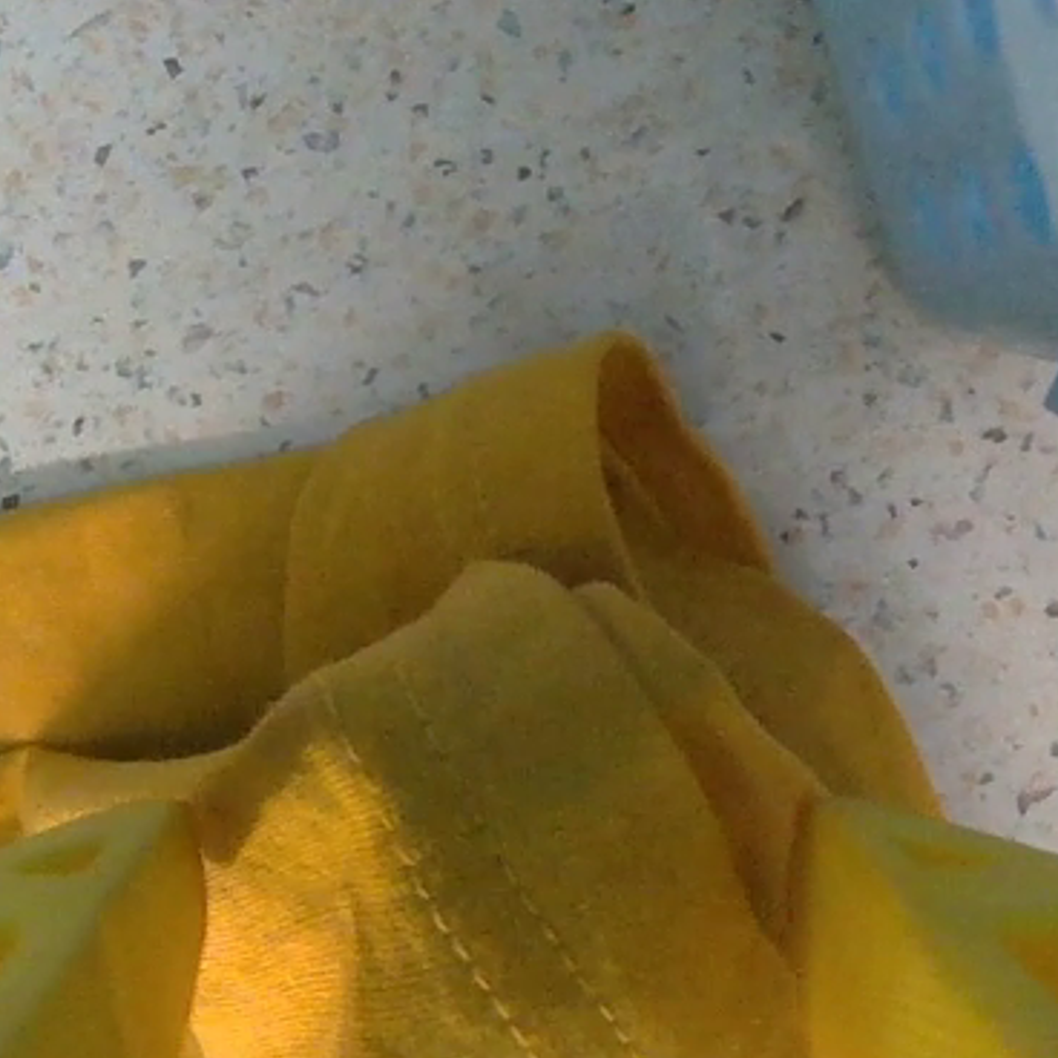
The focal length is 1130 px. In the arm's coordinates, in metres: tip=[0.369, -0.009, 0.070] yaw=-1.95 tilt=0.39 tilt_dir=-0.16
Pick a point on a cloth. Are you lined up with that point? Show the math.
Cloth: at (495, 714)
Going straight down, the gripper lands at: (495, 858)
Error right in the picture ≈ 0.000 m
Error up in the picture ≈ 0.013 m
Picture right, in the arm's axes = (cos(yaw), sin(yaw)) = (cos(-1.95), sin(-1.95)) = (-0.370, -0.929)
Picture up, in the arm's axes = (-sin(yaw), cos(yaw)) = (0.929, -0.370)
Move = error right × picture right + error up × picture up = 0.000 × (-0.370, -0.929) + 0.013 × (0.929, -0.370) = (0.012, -0.005) m
New position = tip + move = (0.369, -0.009) + (0.012, -0.005) = (0.381, -0.014) m
Length of the move = √(0.012² + (-0.005)²) = 0.013 m
Lined up (within 0.02 m)? 0.013 < 0.02, so yes
